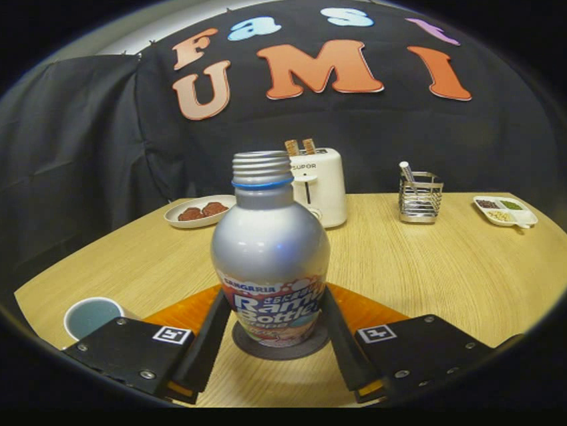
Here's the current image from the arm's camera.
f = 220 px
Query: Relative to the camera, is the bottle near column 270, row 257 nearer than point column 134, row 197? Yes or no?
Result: yes
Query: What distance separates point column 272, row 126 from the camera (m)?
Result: 0.678 m
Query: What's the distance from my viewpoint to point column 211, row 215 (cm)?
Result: 54.2 cm
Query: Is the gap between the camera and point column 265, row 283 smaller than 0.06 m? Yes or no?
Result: no
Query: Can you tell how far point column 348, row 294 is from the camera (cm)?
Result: 12.7 cm
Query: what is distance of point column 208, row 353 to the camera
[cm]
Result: 7.5 cm
